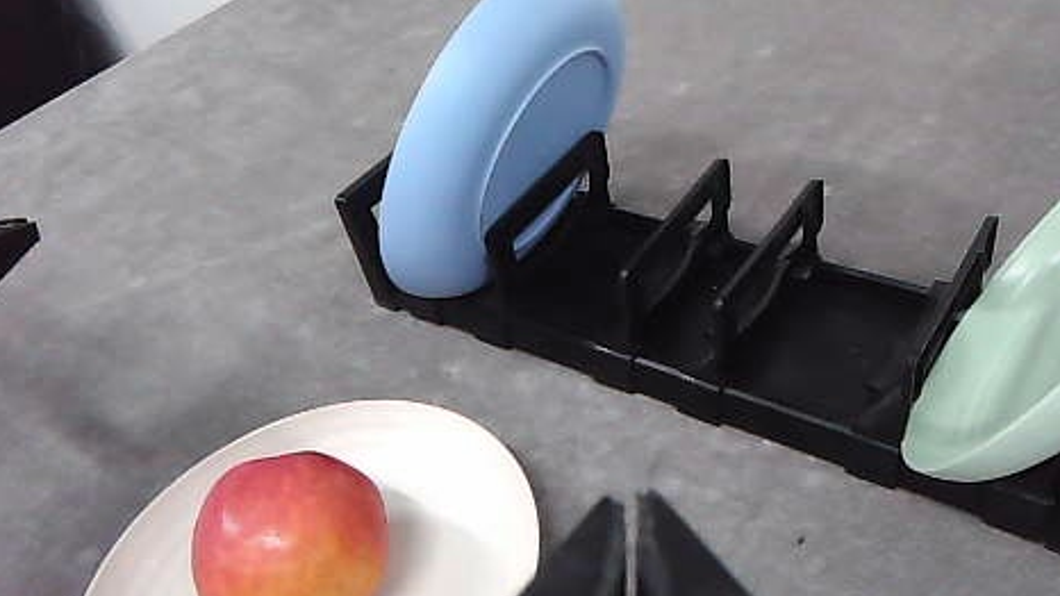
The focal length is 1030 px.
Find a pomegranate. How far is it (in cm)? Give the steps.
Location: (292, 537)
Edges: (201, 514), (377, 581)
Apparent span = sqrt((377 - 201)**2 + (581 - 514)**2) = 188 px
Real span ~ 7.7 cm
Distance = focal length * real span / apparent span = 1030 * 7.7 / 188 = 42.2 cm
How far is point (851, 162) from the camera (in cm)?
65.1
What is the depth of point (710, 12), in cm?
83.4
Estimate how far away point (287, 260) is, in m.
0.660
